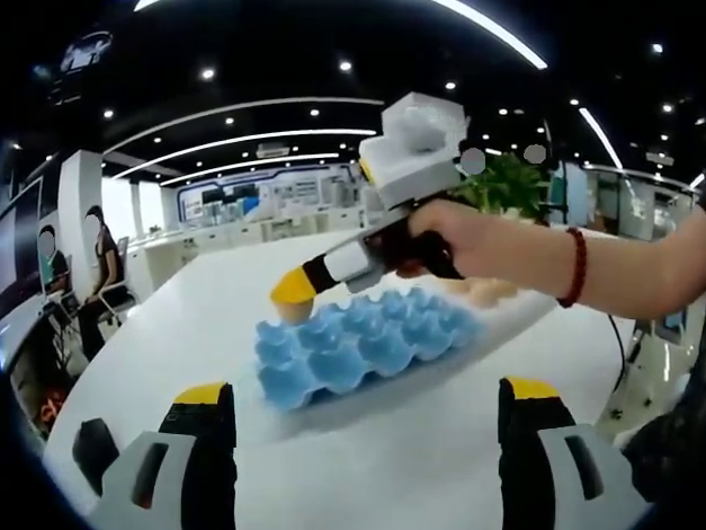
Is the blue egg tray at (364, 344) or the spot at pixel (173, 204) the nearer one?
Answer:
The blue egg tray at (364, 344)
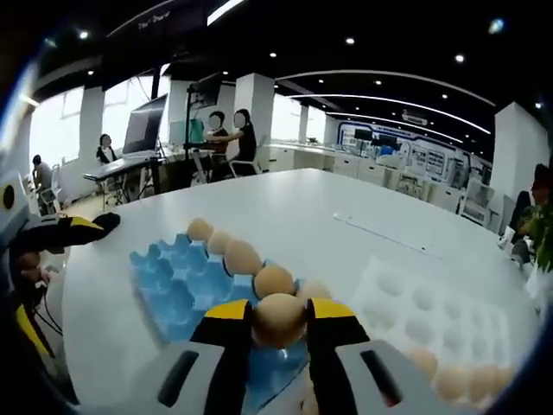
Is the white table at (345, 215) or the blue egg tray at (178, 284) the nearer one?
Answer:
The blue egg tray
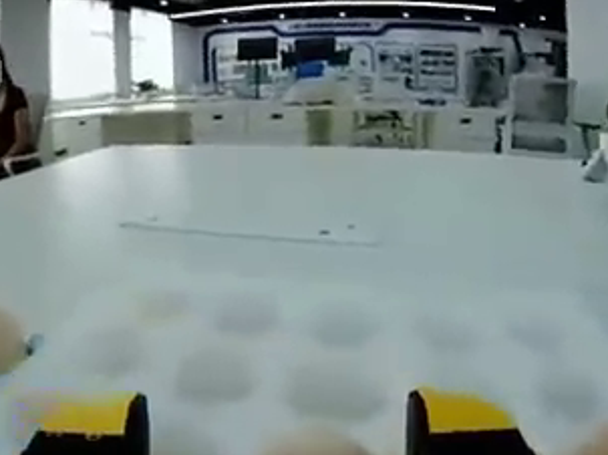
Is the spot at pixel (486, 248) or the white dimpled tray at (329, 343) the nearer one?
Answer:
The white dimpled tray at (329, 343)
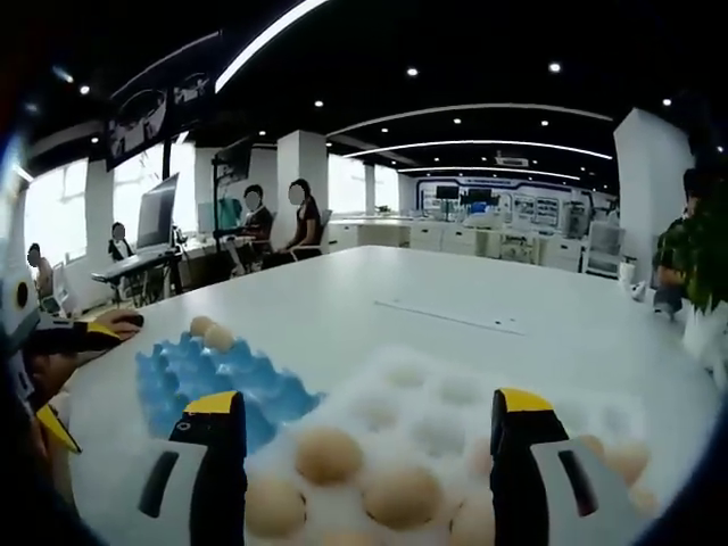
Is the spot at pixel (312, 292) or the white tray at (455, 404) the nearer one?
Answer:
The white tray at (455, 404)
